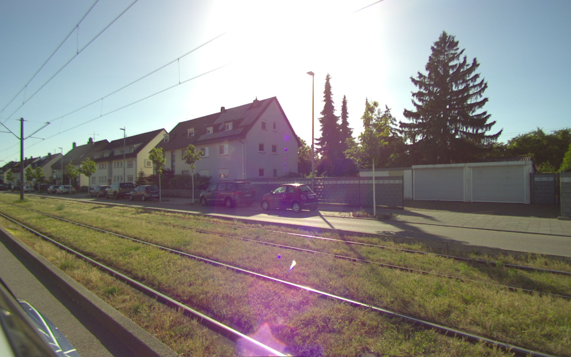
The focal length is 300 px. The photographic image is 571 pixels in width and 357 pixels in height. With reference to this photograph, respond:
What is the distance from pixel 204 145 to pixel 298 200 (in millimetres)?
24920

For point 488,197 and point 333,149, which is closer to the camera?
point 488,197

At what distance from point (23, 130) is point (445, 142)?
1669 inches

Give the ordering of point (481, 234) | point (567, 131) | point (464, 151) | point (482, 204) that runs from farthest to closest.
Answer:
point (567, 131)
point (464, 151)
point (482, 204)
point (481, 234)

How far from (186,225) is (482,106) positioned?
34.1m

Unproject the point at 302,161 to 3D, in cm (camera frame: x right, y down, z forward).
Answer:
(334, -238, 4652)

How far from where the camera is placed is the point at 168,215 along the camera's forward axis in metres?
15.1

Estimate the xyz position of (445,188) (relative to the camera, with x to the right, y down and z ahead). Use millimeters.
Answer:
(10235, 664, 18483)

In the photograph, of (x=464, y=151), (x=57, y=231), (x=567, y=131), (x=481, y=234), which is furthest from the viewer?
(x=567, y=131)

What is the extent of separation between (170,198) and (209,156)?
7.81 metres

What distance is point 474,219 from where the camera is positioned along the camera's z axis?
12.3 meters

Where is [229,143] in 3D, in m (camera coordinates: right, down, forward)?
(-6.04, -3.92, 34.84)

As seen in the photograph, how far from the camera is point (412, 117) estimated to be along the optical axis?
35.8 metres

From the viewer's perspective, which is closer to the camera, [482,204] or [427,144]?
[482,204]

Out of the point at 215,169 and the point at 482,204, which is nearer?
the point at 482,204

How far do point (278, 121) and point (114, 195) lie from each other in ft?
67.0

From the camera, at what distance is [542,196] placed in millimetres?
15422

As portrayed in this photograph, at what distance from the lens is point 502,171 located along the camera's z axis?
1661 cm

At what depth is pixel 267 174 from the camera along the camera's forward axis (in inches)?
1401

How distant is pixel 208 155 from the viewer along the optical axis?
3748 cm

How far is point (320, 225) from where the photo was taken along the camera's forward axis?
10.9 meters

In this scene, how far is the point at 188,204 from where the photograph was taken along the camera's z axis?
2468 cm

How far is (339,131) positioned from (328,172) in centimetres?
471
